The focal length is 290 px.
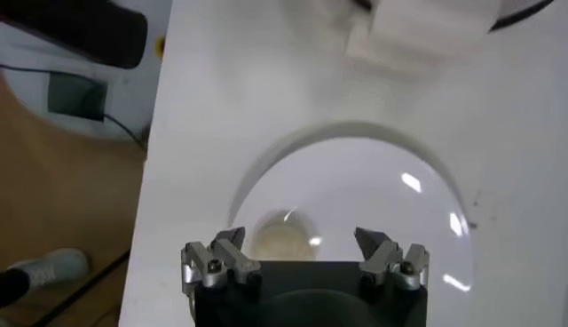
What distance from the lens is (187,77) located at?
1.230ft

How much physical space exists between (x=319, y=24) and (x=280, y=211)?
25.0 cm

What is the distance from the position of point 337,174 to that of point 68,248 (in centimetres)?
120.5

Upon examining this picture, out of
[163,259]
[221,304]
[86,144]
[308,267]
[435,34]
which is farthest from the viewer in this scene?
[86,144]

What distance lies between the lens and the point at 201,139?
0.38 meters

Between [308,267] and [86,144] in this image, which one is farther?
[86,144]

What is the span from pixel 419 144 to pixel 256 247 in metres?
0.26

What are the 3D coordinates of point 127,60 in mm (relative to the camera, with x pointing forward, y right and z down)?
(835, -463, -300)

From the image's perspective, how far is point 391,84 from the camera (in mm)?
389

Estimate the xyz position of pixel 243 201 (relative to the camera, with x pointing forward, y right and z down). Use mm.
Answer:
(349, -52, 44)

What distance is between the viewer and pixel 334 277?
0.493ft

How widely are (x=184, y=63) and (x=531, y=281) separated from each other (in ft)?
1.82

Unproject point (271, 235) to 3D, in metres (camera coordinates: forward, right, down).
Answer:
(0.367, -0.020, 0.088)

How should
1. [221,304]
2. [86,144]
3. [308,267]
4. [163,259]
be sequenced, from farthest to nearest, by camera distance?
[86,144], [163,259], [308,267], [221,304]

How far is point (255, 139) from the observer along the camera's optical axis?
379 millimetres

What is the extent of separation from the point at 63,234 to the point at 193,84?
1100 millimetres

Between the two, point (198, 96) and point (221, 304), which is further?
point (198, 96)

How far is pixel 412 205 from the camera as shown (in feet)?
1.24

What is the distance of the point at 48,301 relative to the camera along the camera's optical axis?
1116 mm

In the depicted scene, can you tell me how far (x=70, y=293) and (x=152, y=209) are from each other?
1.10 metres

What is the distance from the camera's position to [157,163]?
0.37 meters

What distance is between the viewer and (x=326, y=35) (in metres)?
0.39

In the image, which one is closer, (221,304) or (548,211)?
(221,304)
